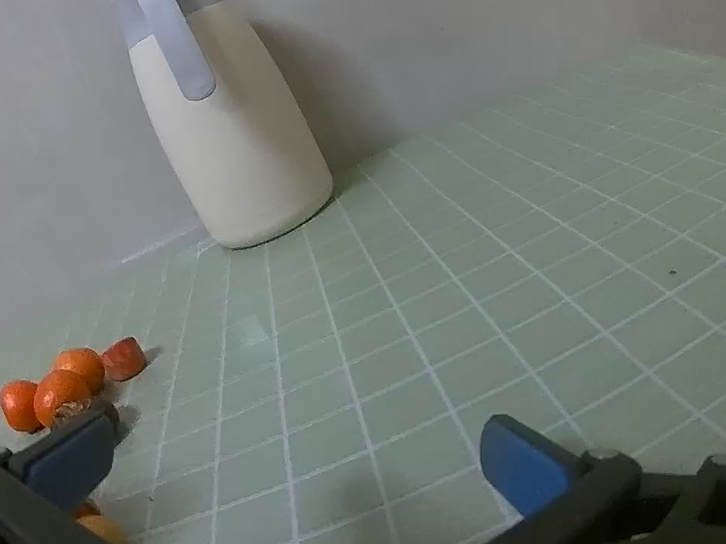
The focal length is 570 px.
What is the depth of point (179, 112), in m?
0.454
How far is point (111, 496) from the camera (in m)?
0.272
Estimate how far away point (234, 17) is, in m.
0.451
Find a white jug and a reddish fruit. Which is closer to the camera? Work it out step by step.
White jug: at (230, 126), depth ≈ 45.5 cm
Reddish fruit: at (14, 394), depth ≈ 36.9 cm
Compare the depths: 36.9 < 45.5
Answer: reddish fruit
